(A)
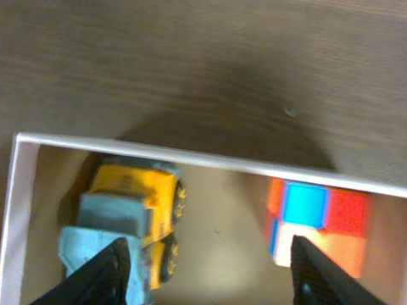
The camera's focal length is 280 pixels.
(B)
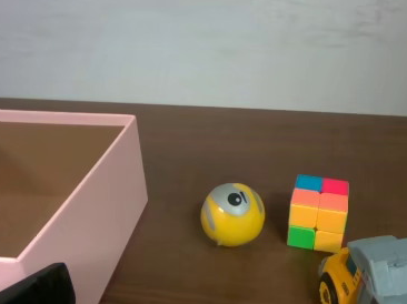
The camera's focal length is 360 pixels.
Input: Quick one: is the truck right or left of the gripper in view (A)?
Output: left
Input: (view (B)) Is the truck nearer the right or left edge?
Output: right
